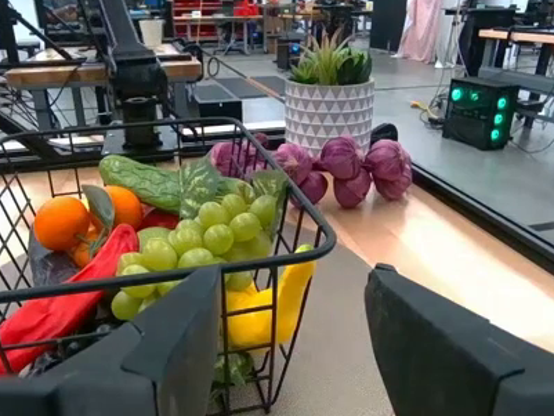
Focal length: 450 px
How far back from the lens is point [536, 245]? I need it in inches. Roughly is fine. around 18in
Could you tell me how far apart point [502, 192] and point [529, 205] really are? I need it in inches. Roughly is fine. around 9in
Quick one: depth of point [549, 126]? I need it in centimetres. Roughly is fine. around 470cm
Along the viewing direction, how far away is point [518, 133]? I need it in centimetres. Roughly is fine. around 447cm
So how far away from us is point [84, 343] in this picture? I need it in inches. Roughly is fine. around 10in
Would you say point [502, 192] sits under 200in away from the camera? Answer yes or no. yes
